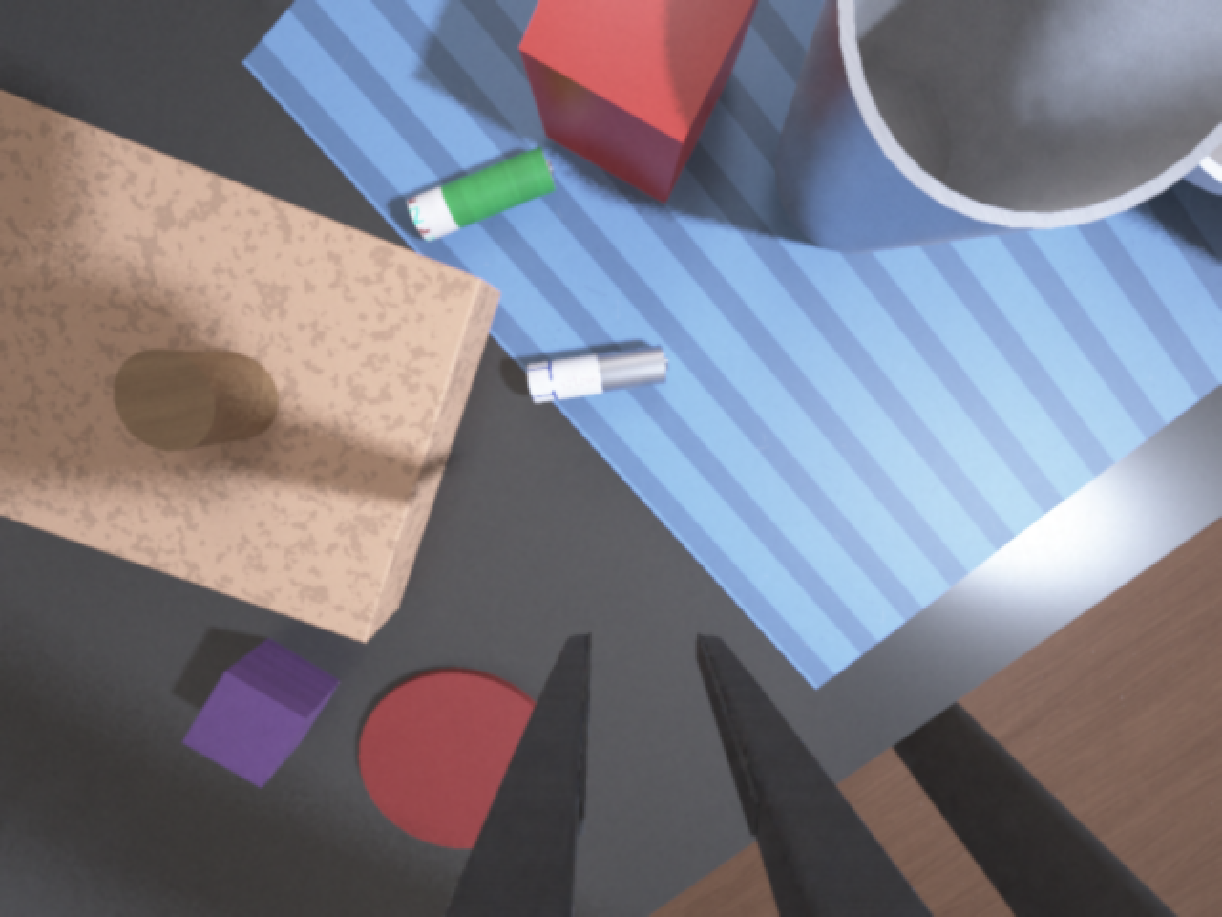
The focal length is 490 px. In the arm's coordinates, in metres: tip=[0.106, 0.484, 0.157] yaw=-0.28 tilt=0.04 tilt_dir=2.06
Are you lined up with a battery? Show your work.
Battery: pixel (598, 373)
Going straight down, the gripper lands at: (632, 521)
Error right in the picture ≈ -0.013 m
Error up in the picture ≈ 0.060 m
Picture right, in the arm's axes = (cos(yaw), sin(yaw)) = (cos(-0.28), sin(-0.28)) = (0.961, -0.276)
Picture up, in the arm's axes = (-sin(yaw), cos(yaw)) = (0.276, 0.961)
Move = error right * picture right + error up * picture up = -0.013 * (0.961, -0.276) + 0.060 * (0.276, 0.961) = (0.004, 0.061) m
Target = tip + move = (0.106, 0.484) + (0.004, 0.061) = (0.110, 0.545) m
Length of the move = sqrt(0.004^2 + 0.061^2) = 0.061 m
Lined up (within 0.02 m)? 0.061 >= 0.02, so no
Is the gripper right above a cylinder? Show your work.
Cylinder: pixel (193, 398)
Going straight down, the gripper lands at: (632, 521)
Error right in the picture ≈ -0.126 m
Error up in the picture ≈ 0.051 m
Picture right, in the arm's axes = (cos(yaw), sin(yaw)) = (cos(-0.28), sin(-0.28)) = (0.961, -0.276)
Picture up, in the arm's axes = (-sin(yaw), cos(yaw)) = (0.276, 0.961)
Move = error right * picture right + error up * picture up = -0.126 * (0.961, -0.276) + 0.051 * (0.276, 0.961) = (-0.107, 0.084) m
Target = tip + move = (0.106, 0.484) + (-0.107, 0.084) = (-0.001, 0.568) m
Length of the move = sqrt((-0.107)^2 + 0.084^2) = 0.136 m
Lined up (within 0.02 m)? 0.136 >= 0.02, so no
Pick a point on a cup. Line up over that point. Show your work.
Cup: pixel (993, 115)
Going straight down, the gripper lands at: (632, 521)
Error right in the picture ≈ 0.111 m
Error up in the picture ≈ 0.142 m
Picture right, in the arm's axes = (cos(yaw), sin(yaw)) = (cos(-0.28), sin(-0.28)) = (0.961, -0.276)
Picture up, in the arm's axes = (-sin(yaw), cos(yaw)) = (0.276, 0.961)
Move = error right * picture right + error up * picture up = 0.111 * (0.961, -0.276) + 0.142 * (0.276, 0.961) = (0.146, 0.106) m
Target = tip + move = (0.106, 0.484) + (0.146, 0.106) = (0.252, 0.590) m
Length of the move = sqrt(0.146^2 + 0.106^2) = 0.180 m
Lined up to begin with (within 0.02 m)? 0.180 >= 0.02, so no
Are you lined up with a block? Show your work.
Block: pixel (632, 79)
Going straight down, the gripper lands at: (632, 521)
Error right in the picture ≈ -0.004 m
Error up in the picture ≈ 0.136 m
Picture right, in the arm's axes = (cos(yaw), sin(yaw)) = (cos(-0.28), sin(-0.28)) = (0.961, -0.276)
Picture up, in the arm's axes = (-sin(yaw), cos(yaw)) = (0.276, 0.961)
Move = error right * picture right + error up * picture up = -0.004 * (0.961, -0.276) + 0.136 * (0.276, 0.961) = (0.034, 0.132) m
Target = tip + move = (0.106, 0.484) + (0.034, 0.132) = (0.140, 0.616) m
Length of the move = sqrt(0.034^2 + 0.132^2) = 0.136 m
Lined up (within 0.02 m)? 0.136 >= 0.02, so no
